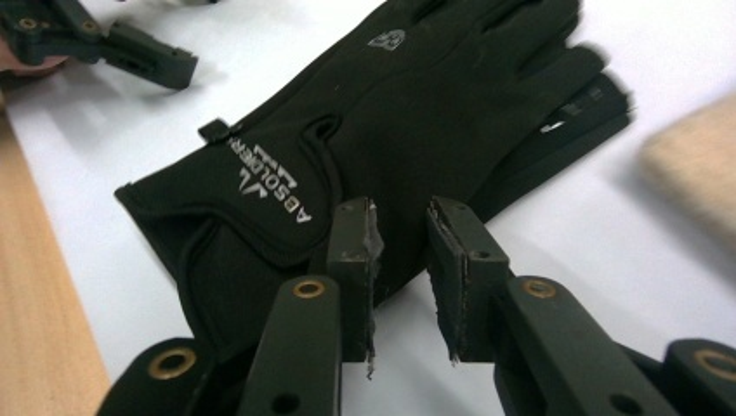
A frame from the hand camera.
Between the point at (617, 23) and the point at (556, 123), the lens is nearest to the point at (556, 123).
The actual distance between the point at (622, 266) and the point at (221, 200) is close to 144 mm.
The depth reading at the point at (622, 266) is 123 mm.
